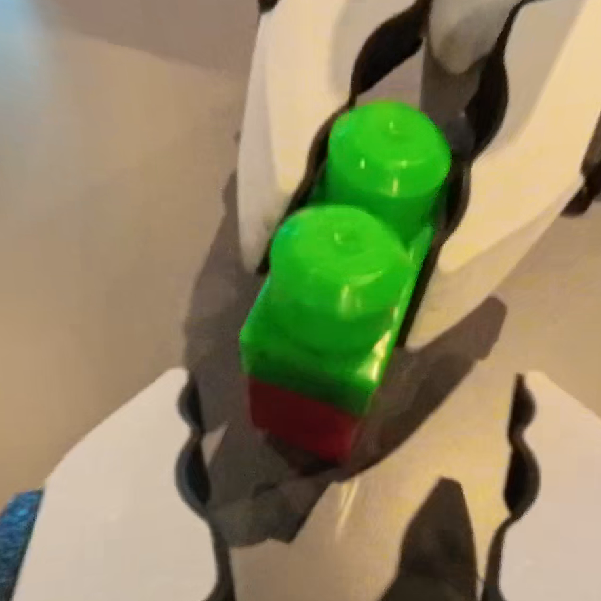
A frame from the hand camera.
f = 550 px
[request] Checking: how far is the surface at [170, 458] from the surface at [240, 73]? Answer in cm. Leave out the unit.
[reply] 23.4
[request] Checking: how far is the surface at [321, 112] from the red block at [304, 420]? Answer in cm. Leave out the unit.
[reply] 7.2
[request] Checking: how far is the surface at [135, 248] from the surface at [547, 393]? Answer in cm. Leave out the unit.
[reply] 15.9
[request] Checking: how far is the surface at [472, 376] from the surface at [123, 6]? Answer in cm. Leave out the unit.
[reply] 26.2
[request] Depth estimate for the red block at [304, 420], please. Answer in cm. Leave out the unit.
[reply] 13.9
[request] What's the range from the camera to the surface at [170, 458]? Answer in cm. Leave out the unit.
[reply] 9.5
